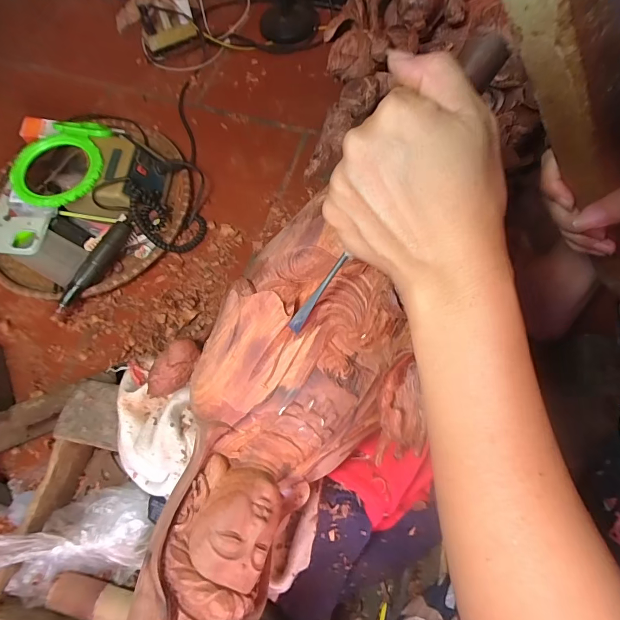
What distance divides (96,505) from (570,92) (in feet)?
1.634

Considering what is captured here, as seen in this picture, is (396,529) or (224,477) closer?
(224,477)

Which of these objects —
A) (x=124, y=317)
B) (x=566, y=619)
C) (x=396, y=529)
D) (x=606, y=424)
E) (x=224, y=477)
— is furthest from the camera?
(x=124, y=317)

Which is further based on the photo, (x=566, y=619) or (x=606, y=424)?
(x=606, y=424)

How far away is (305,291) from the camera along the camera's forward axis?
0.828 ft

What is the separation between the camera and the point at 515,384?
0.164m

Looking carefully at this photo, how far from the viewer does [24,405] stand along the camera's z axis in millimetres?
459

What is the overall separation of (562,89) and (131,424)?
40.3 cm

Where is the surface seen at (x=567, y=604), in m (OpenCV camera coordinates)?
(0.098, 0.111, 0.147)

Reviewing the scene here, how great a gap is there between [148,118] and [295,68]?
0.961ft

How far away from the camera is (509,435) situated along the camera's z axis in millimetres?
162

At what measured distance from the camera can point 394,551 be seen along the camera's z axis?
1.131 feet

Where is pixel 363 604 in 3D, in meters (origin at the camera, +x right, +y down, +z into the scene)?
(0.055, 0.299, 0.391)

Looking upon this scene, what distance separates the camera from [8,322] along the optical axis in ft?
1.797

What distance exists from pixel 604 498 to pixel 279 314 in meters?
0.310

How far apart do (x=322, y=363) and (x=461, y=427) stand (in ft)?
0.304

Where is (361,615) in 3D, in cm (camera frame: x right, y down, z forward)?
(5.2, 30.8, 38.8)

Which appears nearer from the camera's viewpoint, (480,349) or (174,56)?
(480,349)

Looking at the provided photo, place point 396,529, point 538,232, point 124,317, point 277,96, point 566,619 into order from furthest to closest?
point 277,96
point 124,317
point 538,232
point 396,529
point 566,619

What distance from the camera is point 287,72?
0.714 meters

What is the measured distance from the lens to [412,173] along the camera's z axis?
0.167 metres

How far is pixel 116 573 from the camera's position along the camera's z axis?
0.384m

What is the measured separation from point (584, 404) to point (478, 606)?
14.26 inches
